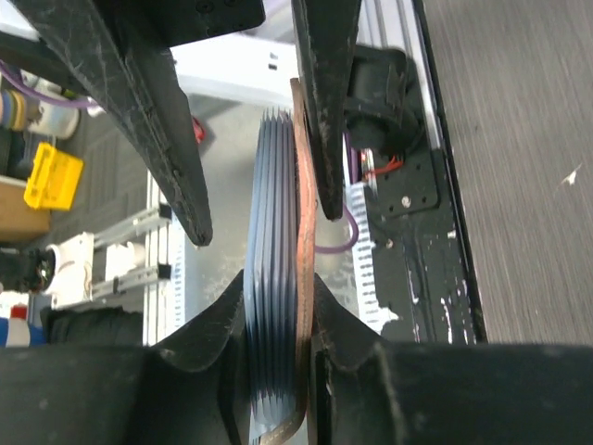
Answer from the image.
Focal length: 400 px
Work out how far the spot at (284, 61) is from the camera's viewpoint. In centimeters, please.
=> Depth: 36.0cm.
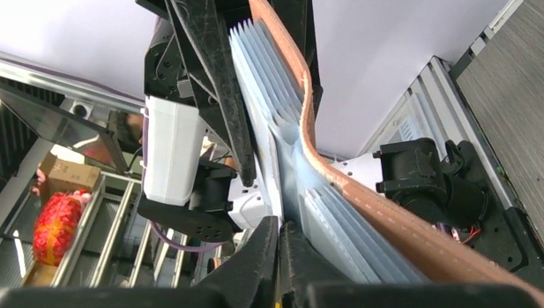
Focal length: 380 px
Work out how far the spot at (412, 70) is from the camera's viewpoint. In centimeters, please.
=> Depth: 70.3cm.
